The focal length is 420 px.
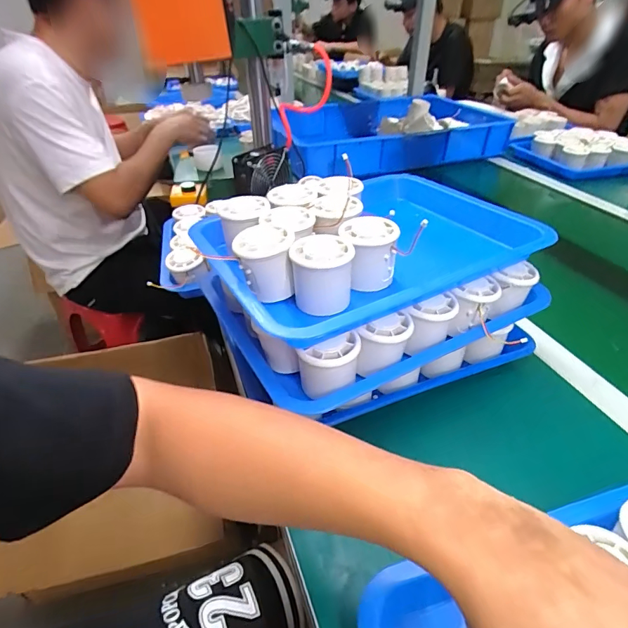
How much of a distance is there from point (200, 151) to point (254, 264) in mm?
713

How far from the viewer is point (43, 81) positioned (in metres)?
0.769

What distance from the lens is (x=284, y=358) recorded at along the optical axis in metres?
0.398

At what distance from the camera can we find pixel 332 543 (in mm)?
343

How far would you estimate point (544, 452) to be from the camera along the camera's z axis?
49.0 cm

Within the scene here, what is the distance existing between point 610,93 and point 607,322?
88.2 centimetres

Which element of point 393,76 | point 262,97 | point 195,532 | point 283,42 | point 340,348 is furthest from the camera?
point 393,76

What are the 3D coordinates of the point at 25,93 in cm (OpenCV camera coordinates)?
(-54.1, -41.5, 79.2)

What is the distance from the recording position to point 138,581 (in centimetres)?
75.4

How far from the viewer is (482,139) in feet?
3.736

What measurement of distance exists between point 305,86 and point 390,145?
177.3cm

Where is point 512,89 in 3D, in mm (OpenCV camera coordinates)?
(676, -765, 1437)

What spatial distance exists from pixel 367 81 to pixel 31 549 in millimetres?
2205

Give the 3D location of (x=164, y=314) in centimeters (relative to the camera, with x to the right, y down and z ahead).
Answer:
(-41.7, 0.1, 117.9)

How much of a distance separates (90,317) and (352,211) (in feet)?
3.171

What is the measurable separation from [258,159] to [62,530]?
0.778 m

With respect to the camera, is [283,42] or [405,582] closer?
[405,582]

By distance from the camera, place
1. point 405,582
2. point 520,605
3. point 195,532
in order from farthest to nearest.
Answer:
point 195,532 → point 405,582 → point 520,605

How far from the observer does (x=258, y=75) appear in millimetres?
943

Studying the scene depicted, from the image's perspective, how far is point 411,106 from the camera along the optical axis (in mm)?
1310

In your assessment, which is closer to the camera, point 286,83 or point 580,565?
point 580,565

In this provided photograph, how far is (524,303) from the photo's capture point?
0.459m

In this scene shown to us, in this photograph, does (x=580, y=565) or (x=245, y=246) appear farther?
(x=245, y=246)
